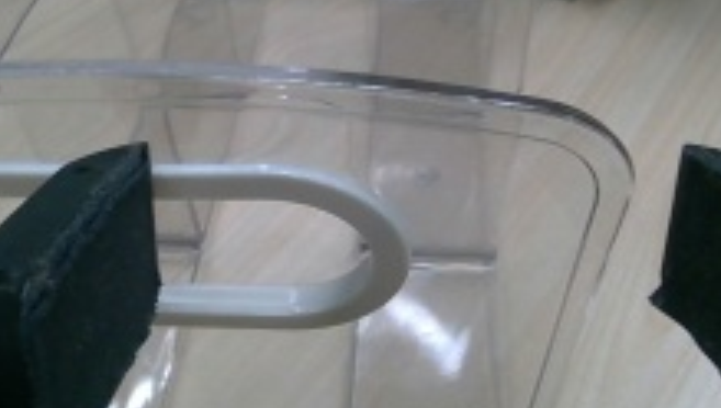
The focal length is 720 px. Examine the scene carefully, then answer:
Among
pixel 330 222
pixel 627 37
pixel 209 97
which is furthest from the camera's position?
pixel 627 37

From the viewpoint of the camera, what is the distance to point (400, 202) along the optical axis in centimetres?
10.1

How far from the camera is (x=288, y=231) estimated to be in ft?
0.86

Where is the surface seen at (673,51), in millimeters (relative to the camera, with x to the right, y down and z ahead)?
(142, -70, 321)

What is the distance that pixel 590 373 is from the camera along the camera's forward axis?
225 mm

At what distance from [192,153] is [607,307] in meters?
0.18

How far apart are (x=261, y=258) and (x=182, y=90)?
173mm

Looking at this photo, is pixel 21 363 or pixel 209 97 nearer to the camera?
pixel 21 363

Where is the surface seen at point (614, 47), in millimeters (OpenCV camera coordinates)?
(116, -72, 323)

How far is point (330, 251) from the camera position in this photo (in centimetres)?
25.6

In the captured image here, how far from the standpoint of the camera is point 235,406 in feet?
0.69

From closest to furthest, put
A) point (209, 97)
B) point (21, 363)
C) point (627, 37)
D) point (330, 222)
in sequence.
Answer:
point (21, 363) < point (209, 97) < point (330, 222) < point (627, 37)

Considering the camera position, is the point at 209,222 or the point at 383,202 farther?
the point at 209,222

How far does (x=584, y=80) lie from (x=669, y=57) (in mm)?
44

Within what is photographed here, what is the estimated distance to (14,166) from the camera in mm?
96

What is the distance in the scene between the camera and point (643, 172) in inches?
10.88

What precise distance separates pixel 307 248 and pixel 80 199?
0.593 ft

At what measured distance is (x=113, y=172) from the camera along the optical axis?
8.4 cm

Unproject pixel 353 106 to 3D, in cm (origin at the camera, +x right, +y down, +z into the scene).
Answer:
(-0.1, -1.2, 8.7)

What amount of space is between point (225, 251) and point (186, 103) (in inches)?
6.85

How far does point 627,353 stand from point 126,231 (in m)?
0.19

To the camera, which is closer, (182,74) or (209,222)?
(182,74)

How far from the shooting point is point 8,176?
9.6 cm
